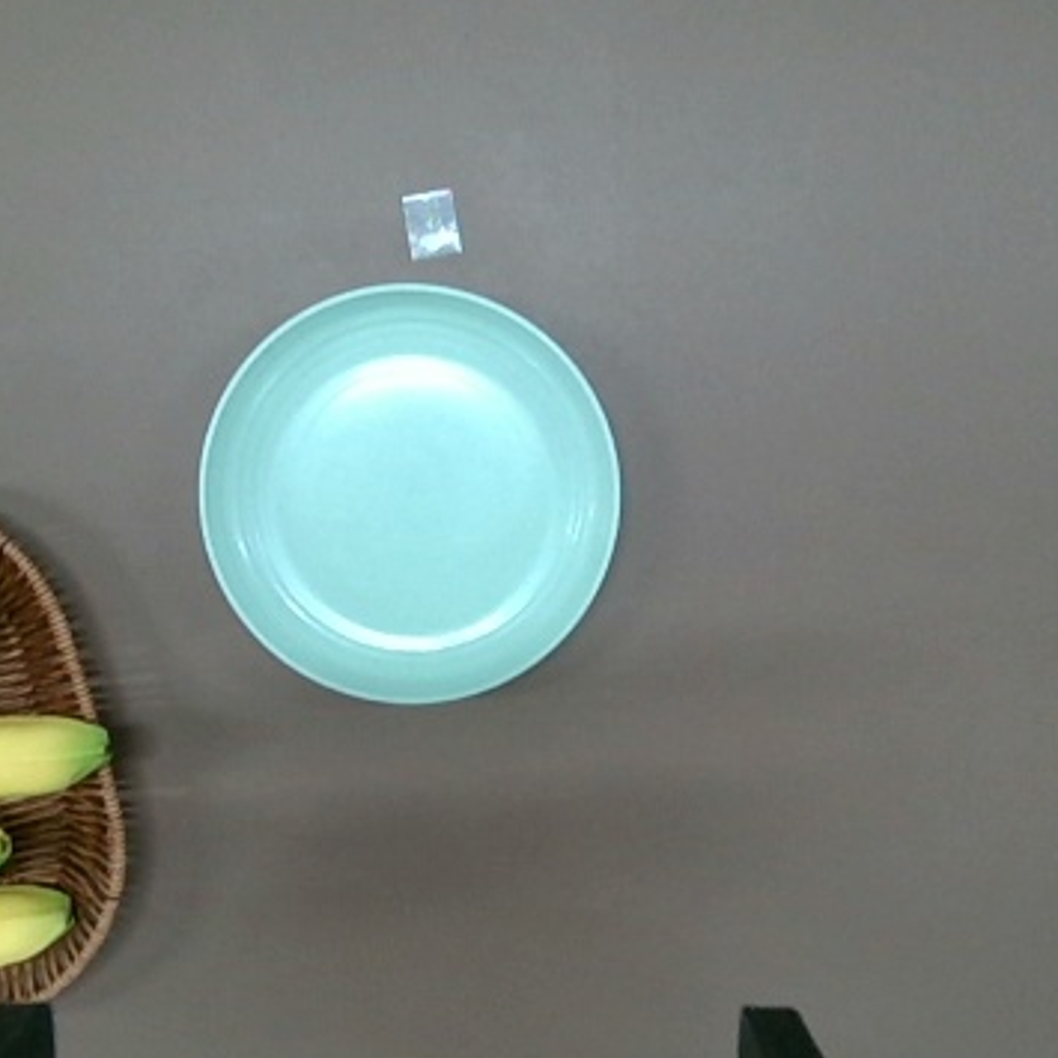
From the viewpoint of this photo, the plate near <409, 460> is 55.9 centimeters away.
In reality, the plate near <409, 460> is 19.6 centimeters wide.
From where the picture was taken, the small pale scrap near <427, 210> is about 54.6 centimeters away.
